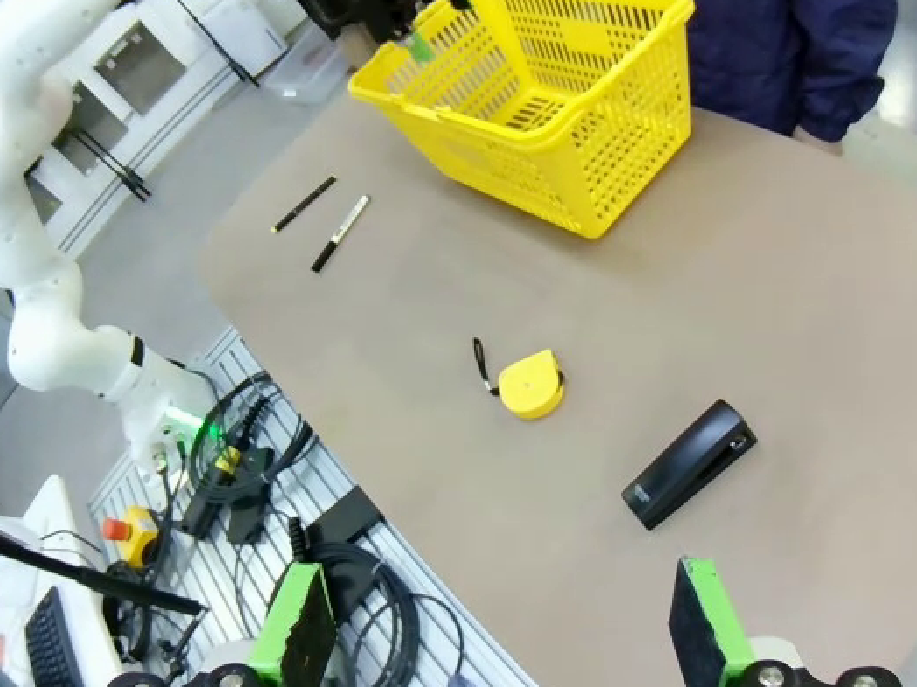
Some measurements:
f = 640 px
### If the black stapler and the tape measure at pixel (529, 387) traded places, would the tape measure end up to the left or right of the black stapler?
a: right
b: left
a

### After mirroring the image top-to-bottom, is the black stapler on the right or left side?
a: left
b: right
b

